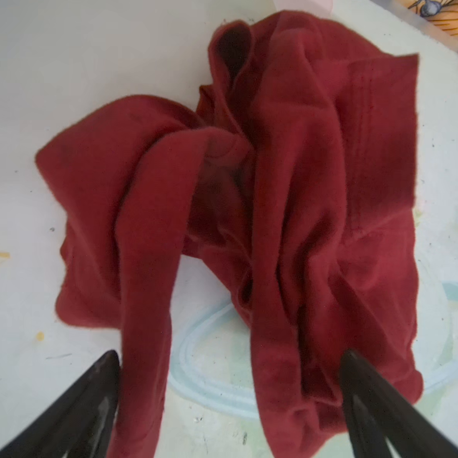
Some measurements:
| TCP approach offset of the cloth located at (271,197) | 3.6 centimeters |
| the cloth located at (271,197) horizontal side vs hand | right |
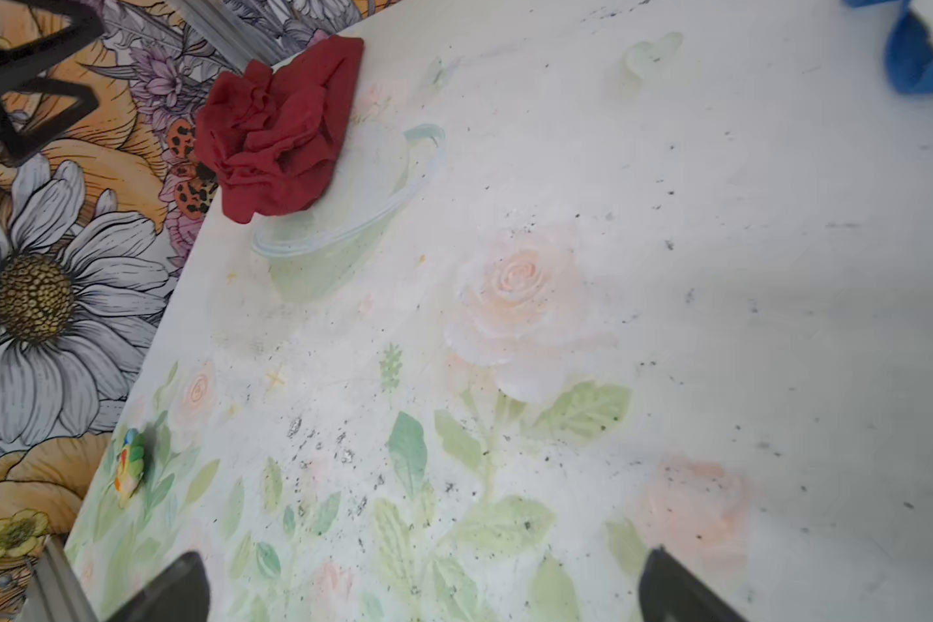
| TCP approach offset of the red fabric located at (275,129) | 41.9 centimeters |
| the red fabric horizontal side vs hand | left |
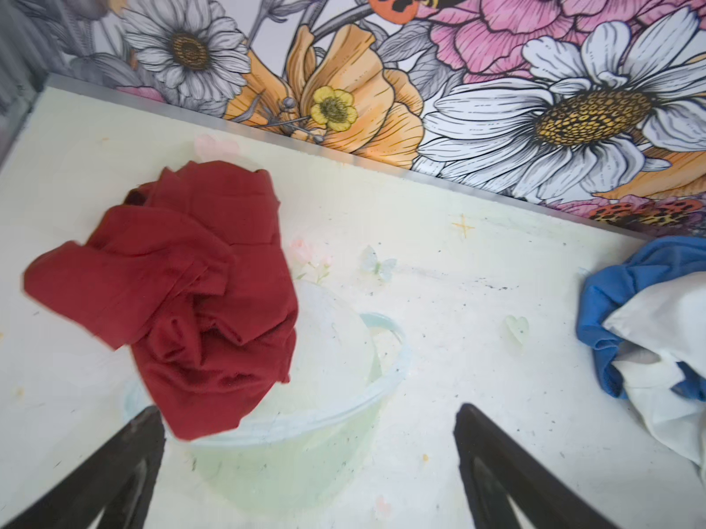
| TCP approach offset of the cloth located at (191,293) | 12.7 centimeters |
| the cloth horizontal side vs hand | left |
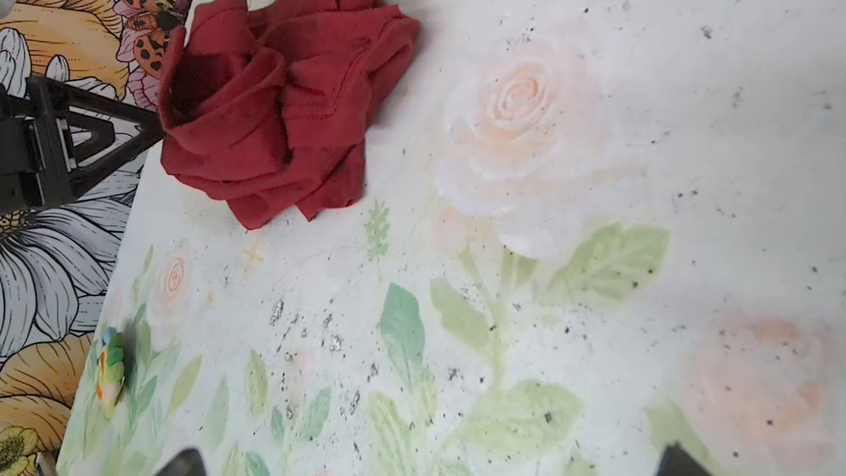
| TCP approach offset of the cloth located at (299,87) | 25.4 centimeters |
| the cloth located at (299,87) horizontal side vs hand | left |
